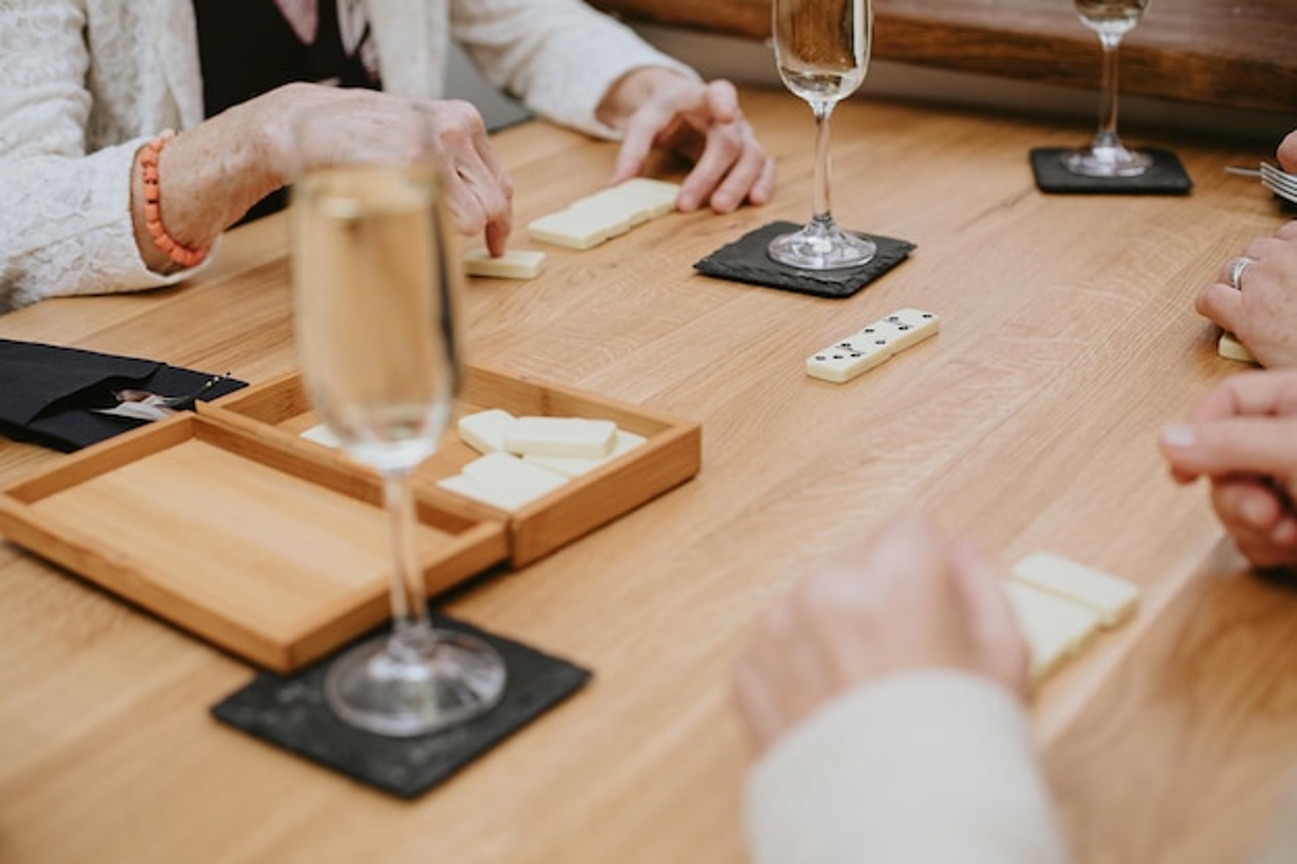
Measure how far the orange beaded bracelet at column 156, row 208 and the champagne flute at column 384, row 388 are from each other. Measure in millimetres.
Answer: 555
How much extra distance from the camera does point column 30, row 90 have compared with the champagne flute at column 384, row 388? Measure in millimetres.
Answer: 583
What's the spatial distance between point column 30, row 90 and the black slate coaster at column 398, row 757? Measure in millimetres.
Answer: 682
Let me know the depth of the black slate coaster at column 398, row 757. Measure in millimetres.
Answer: 842
checking depth order, the orange beaded bracelet or point column 688, row 649 nearer the camera?
Answer: point column 688, row 649
From where this photo was taken, how far away is point column 641, row 624? Measure in millimetres.
Answer: 925
Tell me the distance from the viewpoint to point column 989, row 77. Measure in millimetres.
Answer: 1692
Measure how far point column 989, row 77 and point column 688, row 649 are from each other. Measure in millimetres.
Answer: 883
